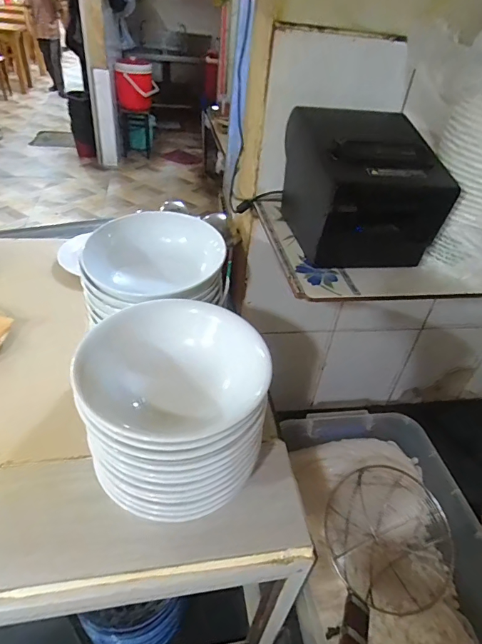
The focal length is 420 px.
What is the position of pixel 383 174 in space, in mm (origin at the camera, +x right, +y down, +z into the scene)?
(152, -157, 447)

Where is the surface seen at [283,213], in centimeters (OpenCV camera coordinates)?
(6.1, -15.5, 60.1)

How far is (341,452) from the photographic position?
0.773 m

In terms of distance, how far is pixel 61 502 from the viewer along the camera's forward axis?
1.714 ft

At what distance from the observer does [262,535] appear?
52.0 cm

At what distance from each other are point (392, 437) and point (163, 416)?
21.07 inches

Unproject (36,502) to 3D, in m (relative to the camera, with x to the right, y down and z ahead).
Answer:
(-0.254, 0.223, 0.519)

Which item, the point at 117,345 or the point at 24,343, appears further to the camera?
the point at 24,343

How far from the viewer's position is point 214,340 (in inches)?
18.43

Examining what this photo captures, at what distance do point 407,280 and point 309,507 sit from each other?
430 millimetres

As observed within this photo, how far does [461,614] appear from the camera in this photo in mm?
668

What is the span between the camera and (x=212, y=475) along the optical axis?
0.438 m

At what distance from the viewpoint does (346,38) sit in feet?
1.737

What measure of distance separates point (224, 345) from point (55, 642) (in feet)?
2.006

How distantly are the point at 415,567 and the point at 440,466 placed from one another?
0.176 metres

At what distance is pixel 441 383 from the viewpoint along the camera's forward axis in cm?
105.1

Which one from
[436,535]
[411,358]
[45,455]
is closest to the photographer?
[45,455]

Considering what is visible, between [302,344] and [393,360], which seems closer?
[302,344]

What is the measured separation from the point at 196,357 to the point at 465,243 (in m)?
0.340

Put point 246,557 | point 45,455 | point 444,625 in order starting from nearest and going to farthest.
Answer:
point 246,557 → point 45,455 → point 444,625

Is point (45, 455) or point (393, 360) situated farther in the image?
point (393, 360)

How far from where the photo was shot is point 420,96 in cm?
61.7

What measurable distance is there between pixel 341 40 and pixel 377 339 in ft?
2.181
